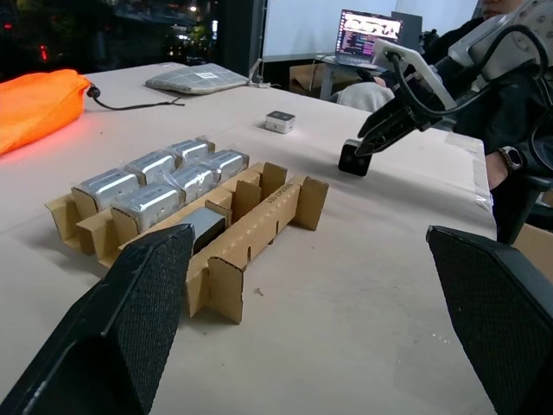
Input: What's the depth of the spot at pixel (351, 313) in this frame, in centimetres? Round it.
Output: 25
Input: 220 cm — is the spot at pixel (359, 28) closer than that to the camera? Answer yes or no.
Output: Yes.
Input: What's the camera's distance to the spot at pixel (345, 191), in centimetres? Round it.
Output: 41
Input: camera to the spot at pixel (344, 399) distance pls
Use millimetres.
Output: 193
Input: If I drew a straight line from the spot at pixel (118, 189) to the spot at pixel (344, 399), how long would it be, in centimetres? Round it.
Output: 22
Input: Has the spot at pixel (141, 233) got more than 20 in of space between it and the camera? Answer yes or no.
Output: No.
